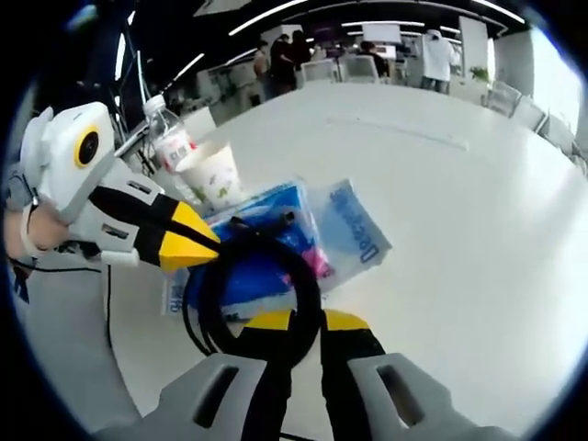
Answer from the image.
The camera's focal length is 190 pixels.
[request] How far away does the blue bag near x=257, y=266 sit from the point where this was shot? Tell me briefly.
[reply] The blue bag near x=257, y=266 sits about 14.5 centimetres away.
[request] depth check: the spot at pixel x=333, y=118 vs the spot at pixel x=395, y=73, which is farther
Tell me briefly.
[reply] Farther: the spot at pixel x=395, y=73
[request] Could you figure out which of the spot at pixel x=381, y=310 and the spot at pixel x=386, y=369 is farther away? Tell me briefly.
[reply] It's the spot at pixel x=381, y=310.
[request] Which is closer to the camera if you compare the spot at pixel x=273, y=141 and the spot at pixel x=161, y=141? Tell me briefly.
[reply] The spot at pixel x=161, y=141, I think.
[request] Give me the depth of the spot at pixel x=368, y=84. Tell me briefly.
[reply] Approximately 69.8 centimetres.
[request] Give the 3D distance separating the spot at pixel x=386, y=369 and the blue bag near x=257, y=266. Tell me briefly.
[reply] Best guess: 11.7 centimetres.
